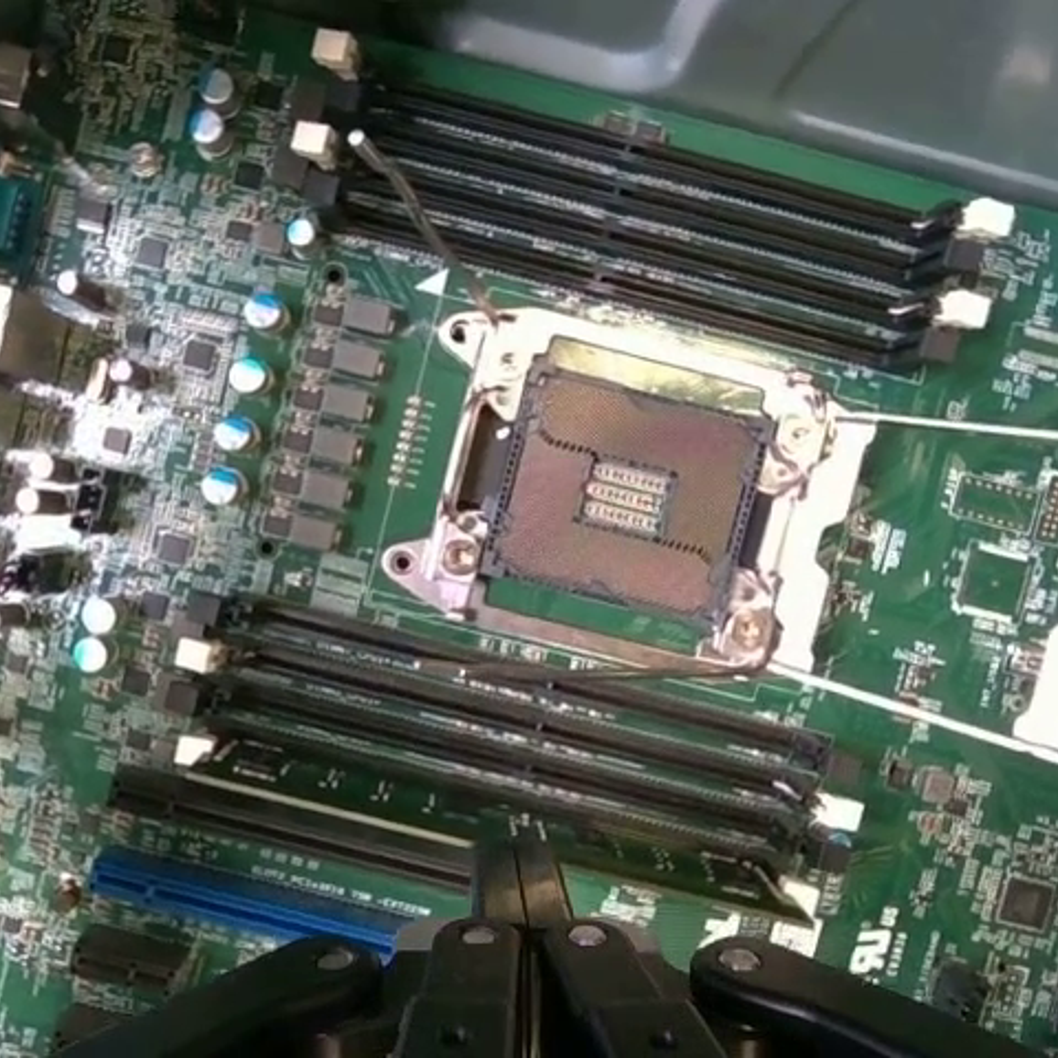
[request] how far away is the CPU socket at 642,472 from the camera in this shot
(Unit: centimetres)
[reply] 21 centimetres
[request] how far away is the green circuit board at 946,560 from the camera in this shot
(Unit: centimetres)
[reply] 21 centimetres
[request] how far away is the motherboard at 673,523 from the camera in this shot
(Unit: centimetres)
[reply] 21 centimetres
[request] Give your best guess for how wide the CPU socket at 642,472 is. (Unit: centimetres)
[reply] 9 centimetres
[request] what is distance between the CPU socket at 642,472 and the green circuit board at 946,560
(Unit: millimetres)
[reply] 77 millimetres
